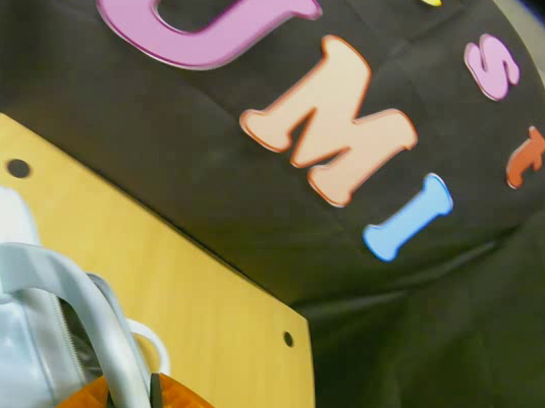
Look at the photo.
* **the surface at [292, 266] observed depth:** 85.4 centimetres
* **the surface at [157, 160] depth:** 62.7 centimetres
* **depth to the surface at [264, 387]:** 68.1 centimetres
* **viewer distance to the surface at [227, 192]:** 68.5 centimetres
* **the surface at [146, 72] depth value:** 48.8 centimetres
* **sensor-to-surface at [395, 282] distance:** 90.2 centimetres
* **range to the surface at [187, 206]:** 71.2 centimetres
